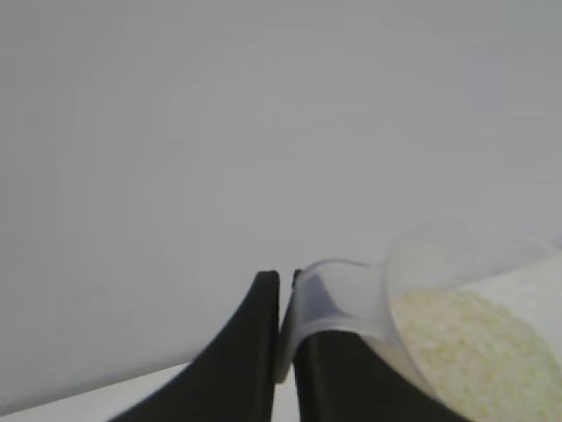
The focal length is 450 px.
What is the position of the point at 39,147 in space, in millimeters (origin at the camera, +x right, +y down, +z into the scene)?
(-161, -34, 298)

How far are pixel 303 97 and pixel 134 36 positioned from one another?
5.10 inches

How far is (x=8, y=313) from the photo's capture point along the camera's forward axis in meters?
0.334

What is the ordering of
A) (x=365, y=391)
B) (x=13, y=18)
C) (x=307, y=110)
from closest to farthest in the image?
(x=365, y=391)
(x=13, y=18)
(x=307, y=110)

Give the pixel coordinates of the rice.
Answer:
[457,339]

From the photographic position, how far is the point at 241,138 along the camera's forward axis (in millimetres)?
352

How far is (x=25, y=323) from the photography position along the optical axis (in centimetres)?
34.2

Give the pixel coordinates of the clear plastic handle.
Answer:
(329, 298)

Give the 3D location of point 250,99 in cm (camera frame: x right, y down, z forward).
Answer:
(-2.7, -7.5, 34.1)

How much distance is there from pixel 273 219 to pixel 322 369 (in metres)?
0.321

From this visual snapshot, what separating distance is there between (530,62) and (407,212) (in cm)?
17.1

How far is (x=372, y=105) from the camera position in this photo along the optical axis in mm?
382

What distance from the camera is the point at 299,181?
388mm

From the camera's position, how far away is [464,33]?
1.272 feet

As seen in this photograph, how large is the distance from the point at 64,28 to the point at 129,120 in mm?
66

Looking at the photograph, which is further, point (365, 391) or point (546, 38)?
point (546, 38)

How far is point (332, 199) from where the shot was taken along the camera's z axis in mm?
407

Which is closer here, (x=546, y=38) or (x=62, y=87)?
(x=62, y=87)

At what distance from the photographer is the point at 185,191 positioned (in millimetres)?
354
